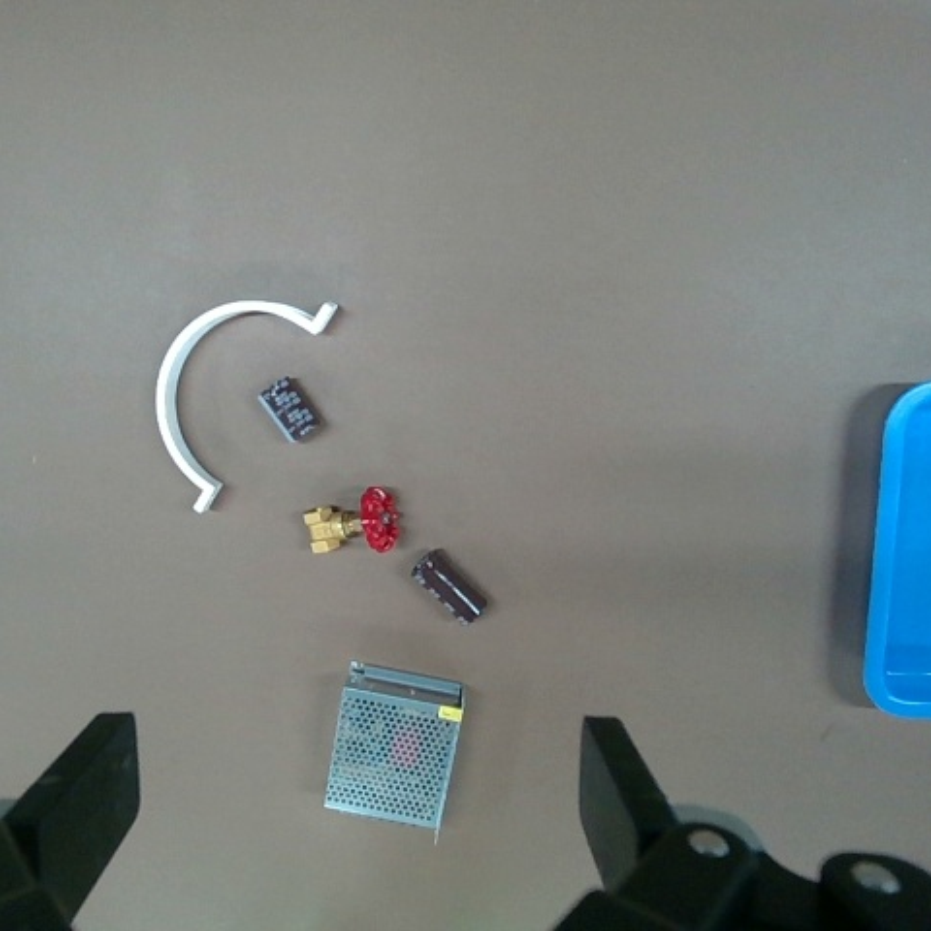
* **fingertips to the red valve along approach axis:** 0.417 m
